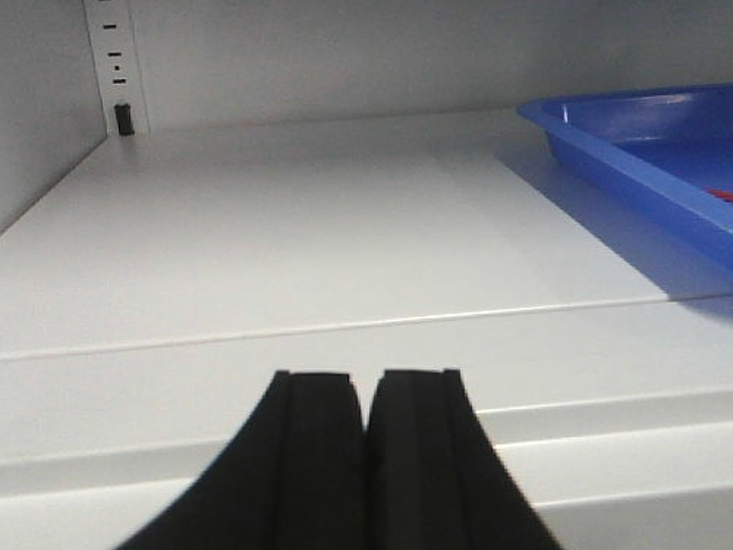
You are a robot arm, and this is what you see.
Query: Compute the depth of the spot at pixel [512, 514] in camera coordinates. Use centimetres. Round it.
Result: 8 cm
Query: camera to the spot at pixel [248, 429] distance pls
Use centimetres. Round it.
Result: 10 cm
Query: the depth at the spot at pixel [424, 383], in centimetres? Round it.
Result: 11 cm
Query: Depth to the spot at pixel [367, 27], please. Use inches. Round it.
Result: 21 in
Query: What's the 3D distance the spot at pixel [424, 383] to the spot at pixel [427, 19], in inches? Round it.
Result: 19 in
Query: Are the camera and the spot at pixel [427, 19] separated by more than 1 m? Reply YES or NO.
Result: NO
